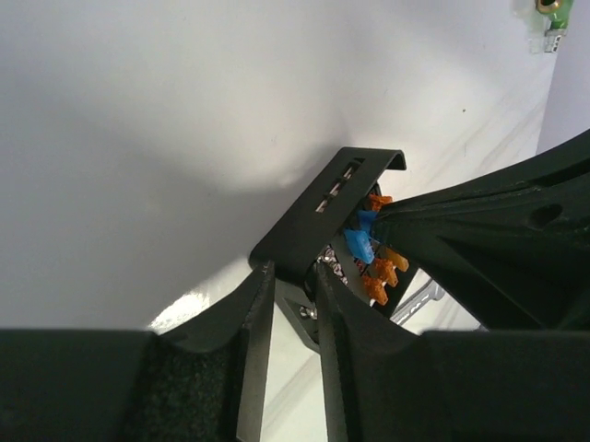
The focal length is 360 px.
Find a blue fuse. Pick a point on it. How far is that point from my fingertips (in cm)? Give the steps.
Where the fingertips would meet: at (279, 265), depth: about 15.0 cm
Blue fuse: at (357, 238), depth: about 16.4 cm
Forward = object depth - fingertip depth = 16.4 - 15.0 = 1.4 cm
Right of the fingertips: about 3.4 cm
Down from the fingertips: about -1.0 cm
Total distance = sqrt(forward^2 + right^2 + down^2) = sqrt(1.4^2 + 3.4^2 + (-1.0)^2) = 3.8 cm
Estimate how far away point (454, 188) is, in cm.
14.5
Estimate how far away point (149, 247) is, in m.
0.124
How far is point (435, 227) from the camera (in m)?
0.141
